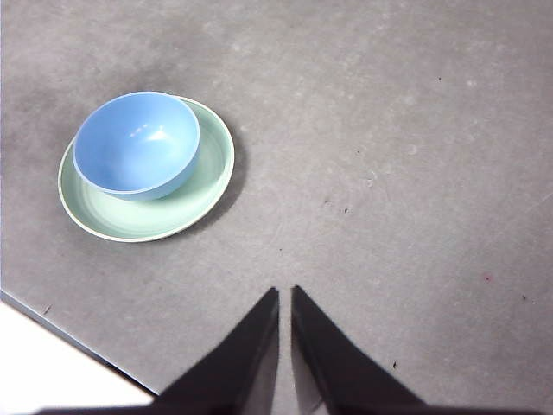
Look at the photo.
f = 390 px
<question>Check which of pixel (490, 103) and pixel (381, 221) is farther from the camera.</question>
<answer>Pixel (490, 103)</answer>
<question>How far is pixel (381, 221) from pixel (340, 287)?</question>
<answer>3.5in</answer>
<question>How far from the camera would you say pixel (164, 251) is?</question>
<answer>16.7in</answer>
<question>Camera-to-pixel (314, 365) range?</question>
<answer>3.1in</answer>
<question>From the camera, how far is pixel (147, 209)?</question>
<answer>17.3in</answer>
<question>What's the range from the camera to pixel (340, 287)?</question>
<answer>15.8in</answer>
